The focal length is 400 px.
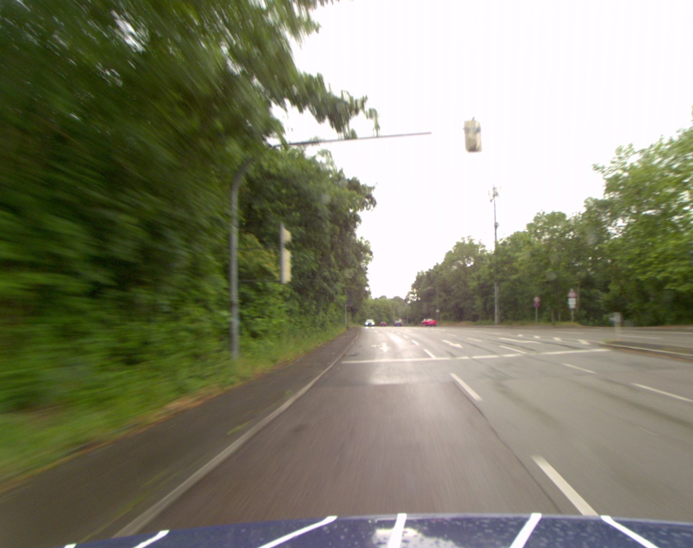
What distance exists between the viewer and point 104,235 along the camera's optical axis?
6270 millimetres

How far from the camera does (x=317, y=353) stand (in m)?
16.0

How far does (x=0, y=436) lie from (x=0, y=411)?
0.58m

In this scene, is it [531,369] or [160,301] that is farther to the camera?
[531,369]

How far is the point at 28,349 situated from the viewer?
18.4ft

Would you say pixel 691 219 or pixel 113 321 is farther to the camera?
pixel 691 219

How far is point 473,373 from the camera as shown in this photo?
339 inches

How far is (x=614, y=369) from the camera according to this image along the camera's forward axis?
8.04 meters

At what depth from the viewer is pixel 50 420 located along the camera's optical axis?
5.39 m

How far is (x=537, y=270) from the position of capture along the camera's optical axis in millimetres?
37868

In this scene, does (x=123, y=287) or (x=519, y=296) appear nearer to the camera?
(x=123, y=287)

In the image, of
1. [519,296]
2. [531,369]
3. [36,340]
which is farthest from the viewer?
[519,296]

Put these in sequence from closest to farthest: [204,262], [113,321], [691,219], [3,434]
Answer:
[3,434], [113,321], [204,262], [691,219]

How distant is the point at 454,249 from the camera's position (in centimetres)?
7349

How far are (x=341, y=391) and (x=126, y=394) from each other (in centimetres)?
396

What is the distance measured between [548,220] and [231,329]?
116 ft

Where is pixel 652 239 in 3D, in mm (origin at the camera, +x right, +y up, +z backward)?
(22743, 2629, -26857)

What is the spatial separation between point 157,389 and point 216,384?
1706 mm

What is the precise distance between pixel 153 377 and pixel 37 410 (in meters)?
2.10

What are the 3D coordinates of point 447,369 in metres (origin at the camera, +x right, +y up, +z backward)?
(2.52, -2.35, -9.33)

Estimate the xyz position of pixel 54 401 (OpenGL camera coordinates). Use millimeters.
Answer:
(-3404, -1544, -5152)

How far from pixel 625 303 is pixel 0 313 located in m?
44.4

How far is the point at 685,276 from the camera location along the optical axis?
23616 mm
